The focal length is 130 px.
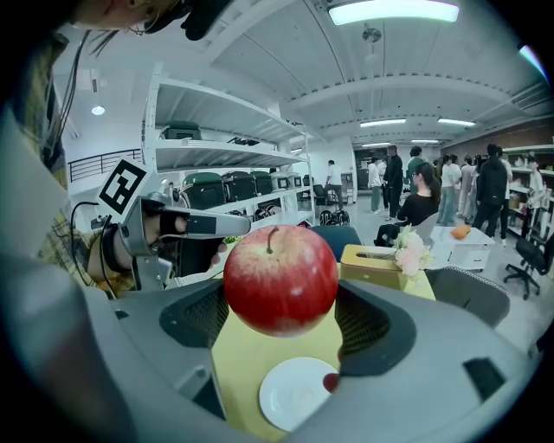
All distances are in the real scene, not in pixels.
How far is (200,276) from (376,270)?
0.855 m

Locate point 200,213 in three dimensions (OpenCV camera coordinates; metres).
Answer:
(-0.088, -0.005, 0.130)

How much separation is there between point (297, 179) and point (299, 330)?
78.33 inches

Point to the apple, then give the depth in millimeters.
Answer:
(280,279), 62 millimeters

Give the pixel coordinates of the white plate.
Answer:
[289,394]

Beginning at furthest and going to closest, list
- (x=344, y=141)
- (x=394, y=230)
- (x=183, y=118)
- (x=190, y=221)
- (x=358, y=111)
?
(x=344, y=141)
(x=358, y=111)
(x=394, y=230)
(x=183, y=118)
(x=190, y=221)

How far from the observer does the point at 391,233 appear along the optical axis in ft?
3.545

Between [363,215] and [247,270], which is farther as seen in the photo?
[363,215]

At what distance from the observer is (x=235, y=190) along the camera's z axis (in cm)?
97.7

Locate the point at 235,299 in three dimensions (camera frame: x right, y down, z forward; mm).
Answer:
(-27, 48, 67)

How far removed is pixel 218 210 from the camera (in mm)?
786

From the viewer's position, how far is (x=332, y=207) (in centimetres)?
405.4

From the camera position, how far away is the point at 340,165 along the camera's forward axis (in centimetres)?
472.8

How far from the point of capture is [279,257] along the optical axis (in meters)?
0.069

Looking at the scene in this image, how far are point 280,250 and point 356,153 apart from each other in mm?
6392

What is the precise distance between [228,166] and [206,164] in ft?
0.949

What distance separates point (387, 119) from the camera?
7.165 feet

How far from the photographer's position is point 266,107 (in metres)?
2.037
